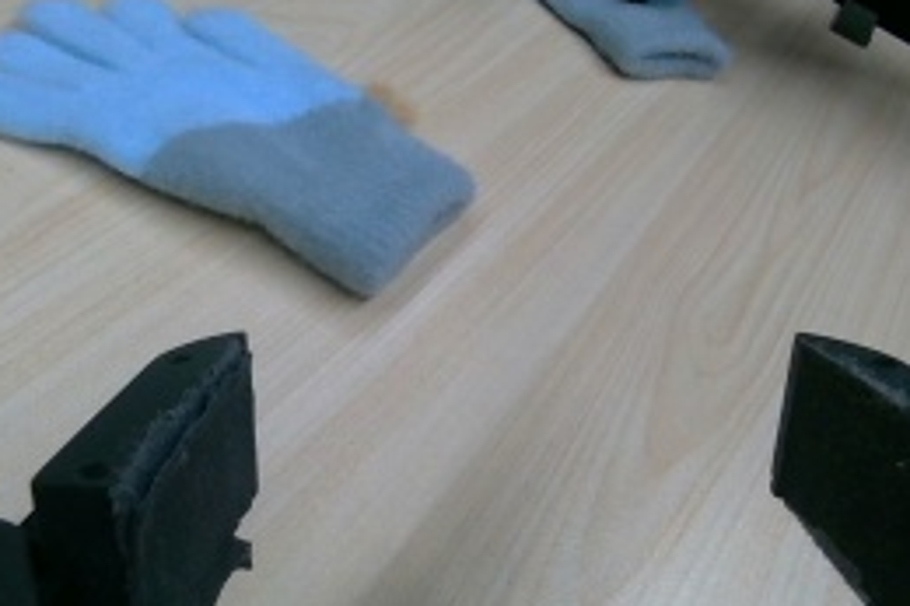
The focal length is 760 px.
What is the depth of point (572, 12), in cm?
31.1
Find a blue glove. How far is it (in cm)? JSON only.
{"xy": [190, 99], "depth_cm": 20.3}
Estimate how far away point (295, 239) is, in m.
0.18
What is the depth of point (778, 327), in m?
0.23
